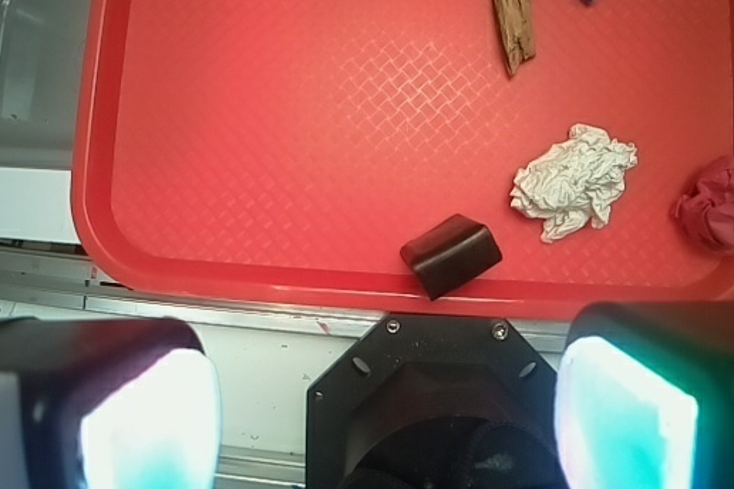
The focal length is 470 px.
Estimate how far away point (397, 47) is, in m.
0.284
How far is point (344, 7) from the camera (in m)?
0.287
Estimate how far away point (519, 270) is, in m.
0.276
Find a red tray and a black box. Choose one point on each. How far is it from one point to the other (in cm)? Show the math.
Red tray: at (225, 115), depth: about 28.6 cm
Black box: at (450, 256), depth: about 22.9 cm
Offset in the image plane: about 14.9 cm
Depth offset = 28.6 - 22.9 = 5.7 cm
Straight-line distance = sqrt(offset in the image plane^2 + depth offset^2) = sqrt(14.9^2 + 5.7^2) = 16.0 cm
